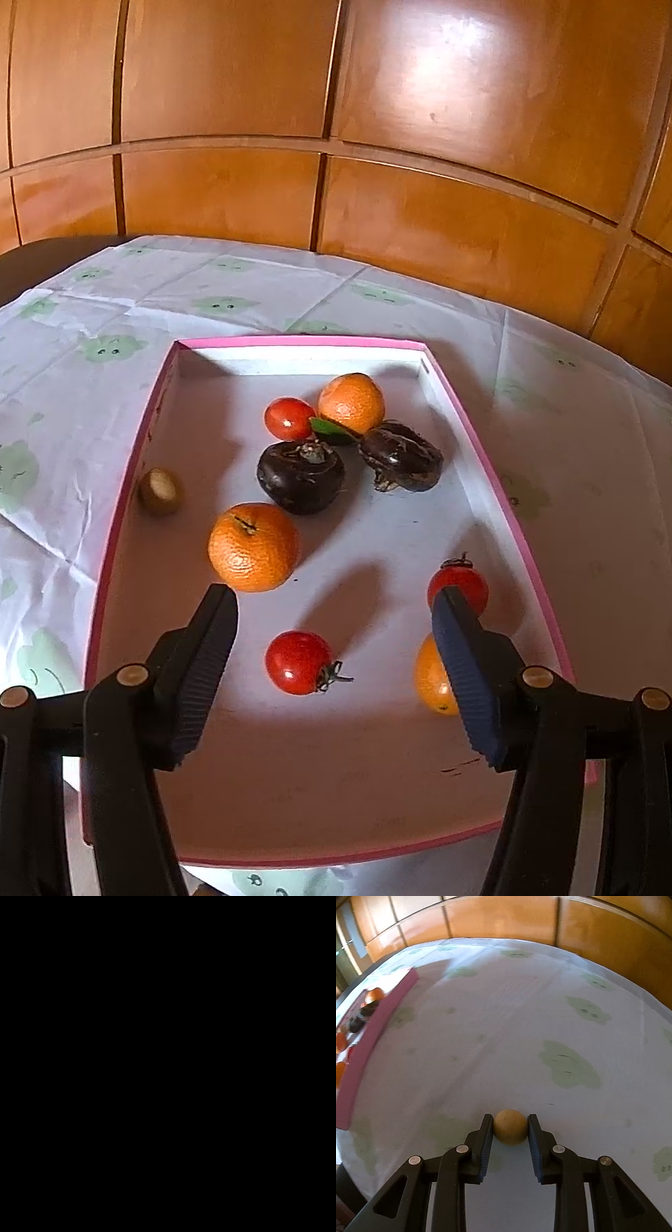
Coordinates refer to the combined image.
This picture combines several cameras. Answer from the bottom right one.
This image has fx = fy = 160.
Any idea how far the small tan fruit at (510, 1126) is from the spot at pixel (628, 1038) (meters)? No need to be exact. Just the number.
0.18
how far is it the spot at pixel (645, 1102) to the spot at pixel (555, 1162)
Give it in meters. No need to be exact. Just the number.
0.14
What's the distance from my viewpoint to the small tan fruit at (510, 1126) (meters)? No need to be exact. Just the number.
0.10
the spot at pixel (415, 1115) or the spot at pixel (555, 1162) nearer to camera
spot at pixel (555, 1162)
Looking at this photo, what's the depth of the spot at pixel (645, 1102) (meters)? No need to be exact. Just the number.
0.12
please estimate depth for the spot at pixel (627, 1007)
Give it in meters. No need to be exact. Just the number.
0.19
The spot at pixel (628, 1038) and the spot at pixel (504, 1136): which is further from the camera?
spot at pixel (628, 1038)
